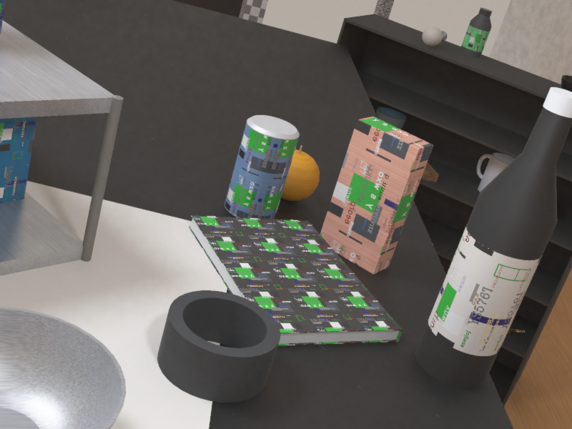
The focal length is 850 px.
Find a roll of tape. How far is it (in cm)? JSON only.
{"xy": [213, 362], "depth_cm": 70.1}
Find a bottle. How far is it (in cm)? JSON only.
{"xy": [497, 256], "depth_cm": 78.5}
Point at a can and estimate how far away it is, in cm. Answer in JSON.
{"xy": [261, 167], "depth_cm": 101.4}
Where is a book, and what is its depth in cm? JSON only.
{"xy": [294, 280], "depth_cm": 91.4}
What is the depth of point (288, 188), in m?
1.110
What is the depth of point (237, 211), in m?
1.044
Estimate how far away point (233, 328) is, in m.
0.789
